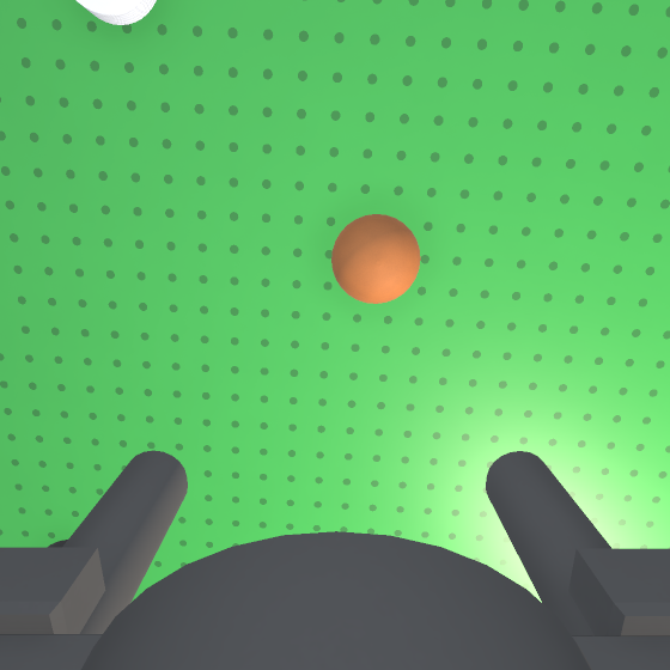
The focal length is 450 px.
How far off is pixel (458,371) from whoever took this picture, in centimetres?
The camera is 40.9cm from pixel (458,371).
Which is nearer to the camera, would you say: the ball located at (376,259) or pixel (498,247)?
The ball located at (376,259), it seems.
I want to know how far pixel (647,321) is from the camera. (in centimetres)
39.3cm, roughly.
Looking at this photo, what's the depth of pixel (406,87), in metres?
Its depth is about 0.352m.
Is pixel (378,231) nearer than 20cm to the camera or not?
no
